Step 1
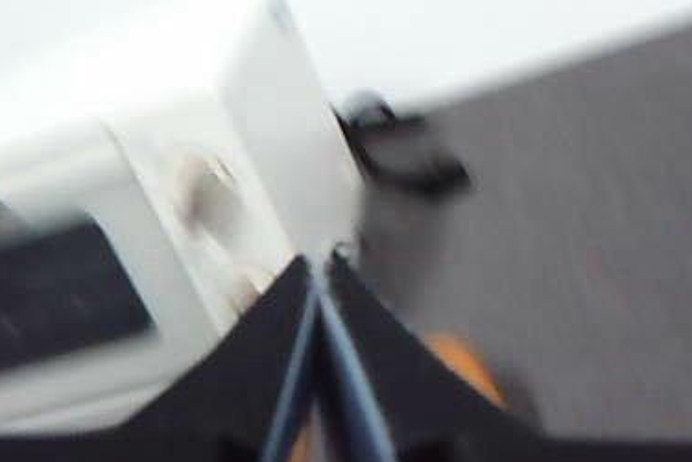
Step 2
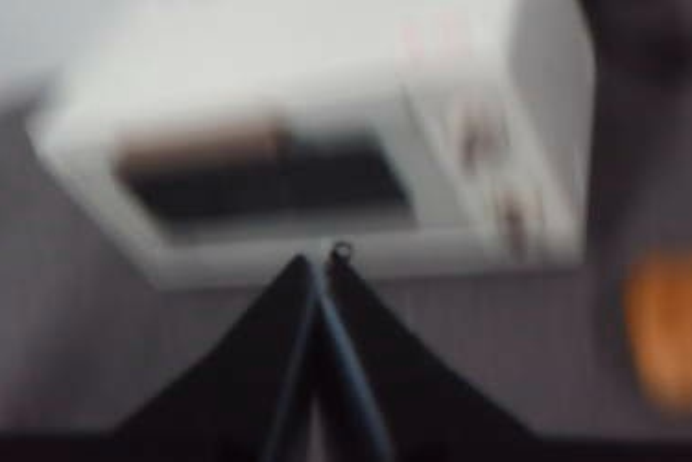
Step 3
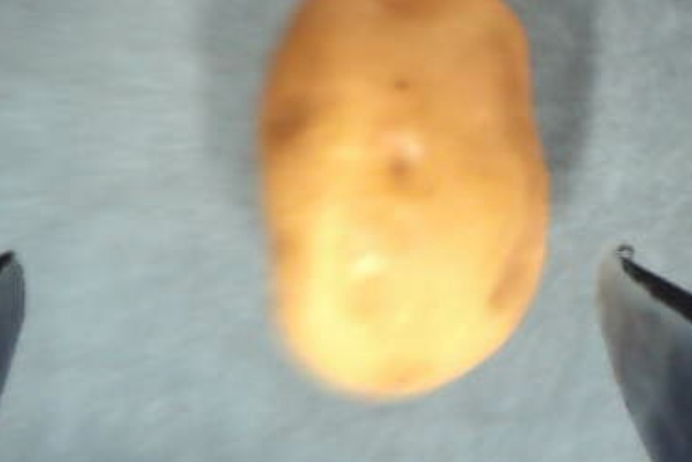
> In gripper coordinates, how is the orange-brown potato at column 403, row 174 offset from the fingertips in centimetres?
1.5 cm right / 0.7 cm up / 2.3 cm forward.
